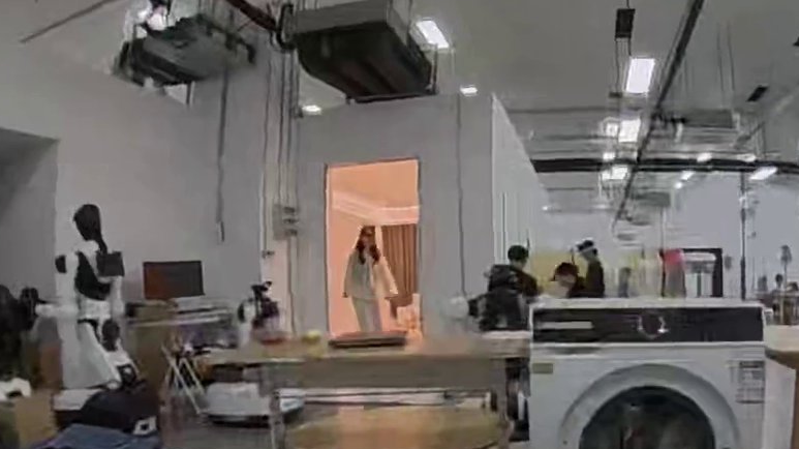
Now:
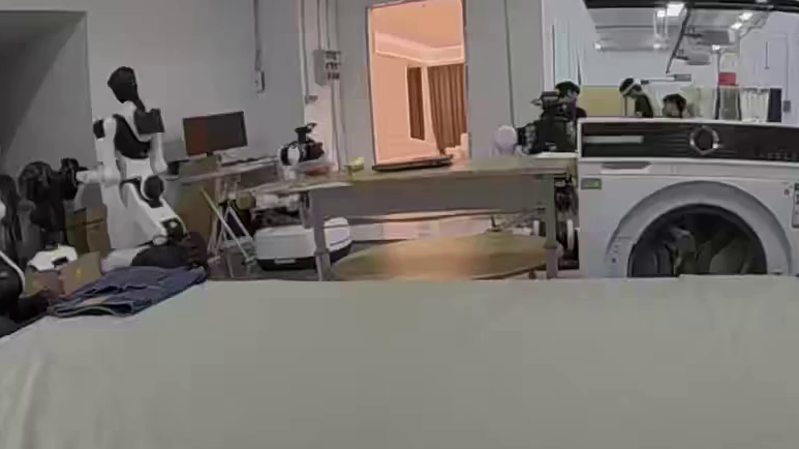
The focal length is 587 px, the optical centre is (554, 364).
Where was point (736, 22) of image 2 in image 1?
[677, 182]
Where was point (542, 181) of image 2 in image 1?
[495, 364]
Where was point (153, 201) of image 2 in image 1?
[109, 344]
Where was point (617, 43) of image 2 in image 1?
[564, 206]
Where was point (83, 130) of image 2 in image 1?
[45, 262]
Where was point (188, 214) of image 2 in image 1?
[142, 361]
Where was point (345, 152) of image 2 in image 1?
[300, 314]
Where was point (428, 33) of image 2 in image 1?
[384, 193]
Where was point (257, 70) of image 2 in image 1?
[218, 221]
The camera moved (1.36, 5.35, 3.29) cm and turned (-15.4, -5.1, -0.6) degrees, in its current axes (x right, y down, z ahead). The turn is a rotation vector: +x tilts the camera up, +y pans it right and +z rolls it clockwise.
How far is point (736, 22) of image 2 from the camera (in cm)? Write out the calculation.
In image 1: (677, 182)
Lens distortion: too large to triangulate
Depth by eye ≈ 674.5 cm
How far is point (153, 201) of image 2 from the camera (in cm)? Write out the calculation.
In image 1: (109, 344)
Lens distortion: too large to triangulate
Depth by eye ≈ 315.1 cm
